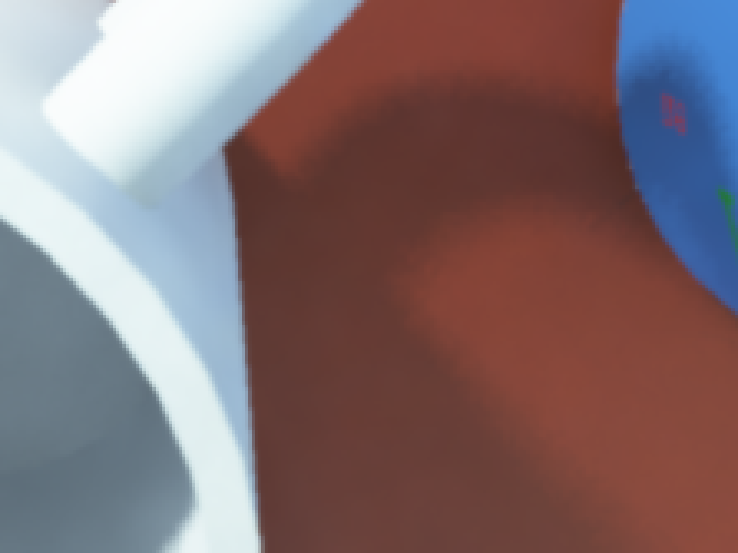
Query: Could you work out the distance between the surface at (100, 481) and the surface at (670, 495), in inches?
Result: 2.9 inches.
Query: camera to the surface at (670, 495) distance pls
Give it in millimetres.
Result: 180 millimetres.
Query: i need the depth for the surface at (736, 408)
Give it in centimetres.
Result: 17.8 centimetres.
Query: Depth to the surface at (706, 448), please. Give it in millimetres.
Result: 179 millimetres.
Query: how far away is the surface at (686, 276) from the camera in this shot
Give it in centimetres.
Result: 17.2 centimetres.
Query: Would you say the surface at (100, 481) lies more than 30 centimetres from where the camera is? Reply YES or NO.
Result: NO.
